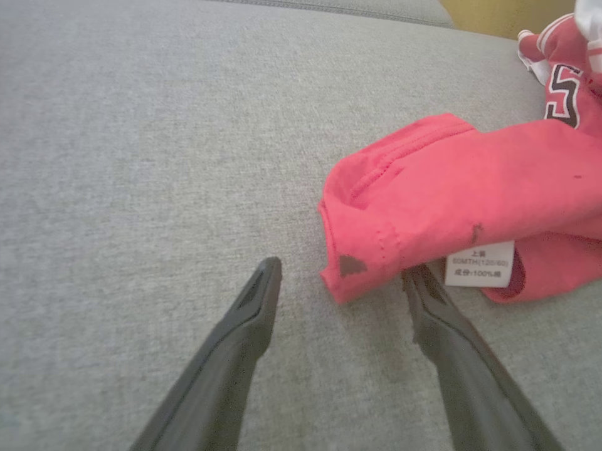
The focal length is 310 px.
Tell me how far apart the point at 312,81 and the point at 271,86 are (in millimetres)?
28

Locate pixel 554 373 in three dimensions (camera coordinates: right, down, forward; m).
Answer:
(0.101, 0.060, 0.106)

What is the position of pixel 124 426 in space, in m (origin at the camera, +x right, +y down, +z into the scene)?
(-0.050, 0.057, 0.088)

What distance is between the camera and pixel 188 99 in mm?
174

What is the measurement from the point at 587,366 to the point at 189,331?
15.8 centimetres

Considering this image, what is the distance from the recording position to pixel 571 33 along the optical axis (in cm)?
20.5

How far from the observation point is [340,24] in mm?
286

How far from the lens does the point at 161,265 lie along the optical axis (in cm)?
11.5

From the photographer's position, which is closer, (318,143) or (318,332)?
(318,332)

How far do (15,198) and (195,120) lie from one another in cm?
7.9

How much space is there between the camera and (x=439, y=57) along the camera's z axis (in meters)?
0.255

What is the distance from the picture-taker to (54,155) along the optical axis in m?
0.141

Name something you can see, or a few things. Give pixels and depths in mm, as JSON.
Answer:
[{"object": "garment", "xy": [503, 181], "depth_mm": 103}]

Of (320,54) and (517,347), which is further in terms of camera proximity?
(320,54)

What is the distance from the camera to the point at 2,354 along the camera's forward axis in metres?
0.095

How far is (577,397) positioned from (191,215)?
170 mm

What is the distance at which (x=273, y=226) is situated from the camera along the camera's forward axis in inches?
5.07

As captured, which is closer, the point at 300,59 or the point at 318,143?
the point at 318,143
